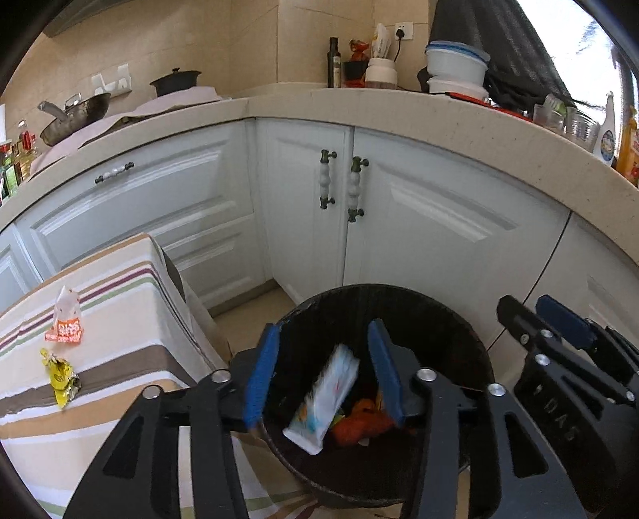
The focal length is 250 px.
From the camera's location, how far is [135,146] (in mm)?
418

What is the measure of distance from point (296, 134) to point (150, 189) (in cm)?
41.7

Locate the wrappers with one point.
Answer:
[68, 330]

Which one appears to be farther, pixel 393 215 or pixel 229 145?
pixel 229 145

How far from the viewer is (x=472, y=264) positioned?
0.285 meters

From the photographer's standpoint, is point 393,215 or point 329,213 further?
point 329,213

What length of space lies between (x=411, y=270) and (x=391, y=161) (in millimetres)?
176

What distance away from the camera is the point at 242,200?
72.4cm

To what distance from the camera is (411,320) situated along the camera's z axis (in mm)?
323

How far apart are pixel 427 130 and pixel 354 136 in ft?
0.517

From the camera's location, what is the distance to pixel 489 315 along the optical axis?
0.928ft

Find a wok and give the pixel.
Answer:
(76, 116)

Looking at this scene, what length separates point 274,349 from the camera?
103 millimetres

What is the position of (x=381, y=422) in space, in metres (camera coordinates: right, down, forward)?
(0.087, 0.231, 0.306)

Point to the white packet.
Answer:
(326,399)

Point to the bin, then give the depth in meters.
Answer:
(469, 333), 0.263 meters

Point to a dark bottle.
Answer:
[333, 64]

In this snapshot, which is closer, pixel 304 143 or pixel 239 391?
pixel 239 391

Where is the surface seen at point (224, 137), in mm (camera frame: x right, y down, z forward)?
(-274, -363, 572)

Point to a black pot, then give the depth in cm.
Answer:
(175, 81), 54.0 cm

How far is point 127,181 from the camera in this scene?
458 millimetres

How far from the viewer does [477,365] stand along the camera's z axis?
244mm

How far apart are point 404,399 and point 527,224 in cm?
25.9
